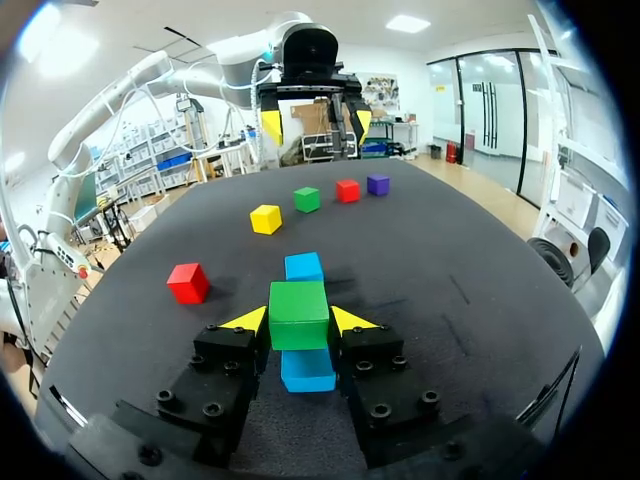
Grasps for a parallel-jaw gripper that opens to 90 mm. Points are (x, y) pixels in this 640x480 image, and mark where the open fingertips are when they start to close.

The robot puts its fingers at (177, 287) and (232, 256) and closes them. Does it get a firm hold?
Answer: No

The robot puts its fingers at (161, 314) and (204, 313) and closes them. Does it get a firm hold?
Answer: No

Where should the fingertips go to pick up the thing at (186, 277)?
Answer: [[163, 304], [221, 273]]

